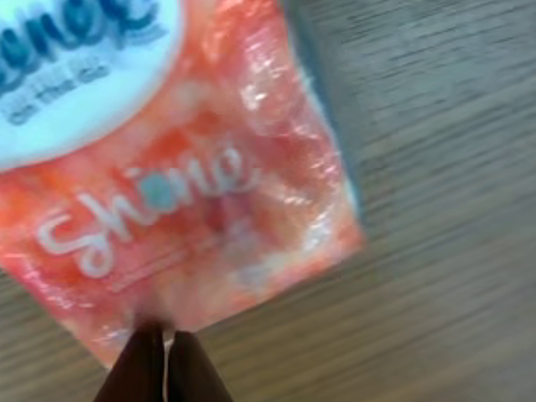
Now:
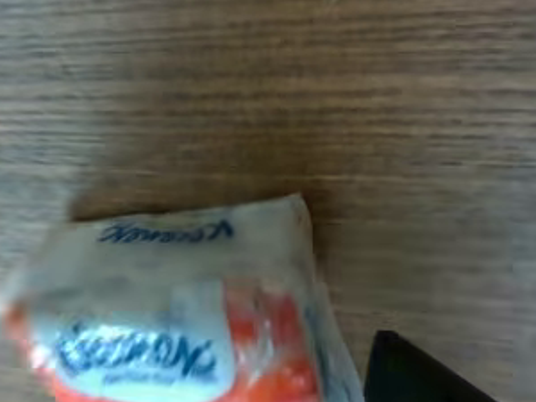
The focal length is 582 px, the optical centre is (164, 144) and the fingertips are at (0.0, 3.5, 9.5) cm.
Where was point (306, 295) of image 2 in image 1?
out of view
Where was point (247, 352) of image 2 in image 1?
out of view
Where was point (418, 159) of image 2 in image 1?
out of view
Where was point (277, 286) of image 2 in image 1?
out of view
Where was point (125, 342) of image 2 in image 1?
[19, 28]
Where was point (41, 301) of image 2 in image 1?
out of view
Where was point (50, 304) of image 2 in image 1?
out of view
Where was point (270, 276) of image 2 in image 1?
out of view
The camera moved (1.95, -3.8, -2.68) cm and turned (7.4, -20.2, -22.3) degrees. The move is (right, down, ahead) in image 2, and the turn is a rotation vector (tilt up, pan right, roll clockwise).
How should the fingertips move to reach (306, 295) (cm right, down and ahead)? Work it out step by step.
Match in image 1: out of view, so can't triangulate
Estimated depth ≈ 8.6 cm
Right of the camera = (x - centre x) · depth / focal length = (306 - 164) · 8.6 / 582 = 2.1 cm
Down from the camera = (y - centre y) · depth / focal length = (295 - 144) · 8.6 / 582 = 2.2 cm
Offset = (right, down, depth) - fingertips = (2.1, 2.2, 8.6) - (0.0, 3.5, 9.5) = (2.1, -1.3, -0.9) cm
Between the fingers? maybe
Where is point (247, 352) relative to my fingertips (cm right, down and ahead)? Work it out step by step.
Match in image 1: out of view, so can't triangulate
Estimated depth ≈ 8.5 cm
Right of the camera = (x - centre x) · depth / focal length = (247 - 164) · 8.5 / 582 = 1.2 cm
Down from the camera = (y - centre y) · depth / focal length = (352 - 144) · 8.5 / 582 = 3.0 cm
Offset = (right, down, depth) - fingertips = (1.2, 3.0, 8.5) - (0.0, 3.5, 9.5) = (1.2, -0.5, -1.0) cm
Between the fingers? yes
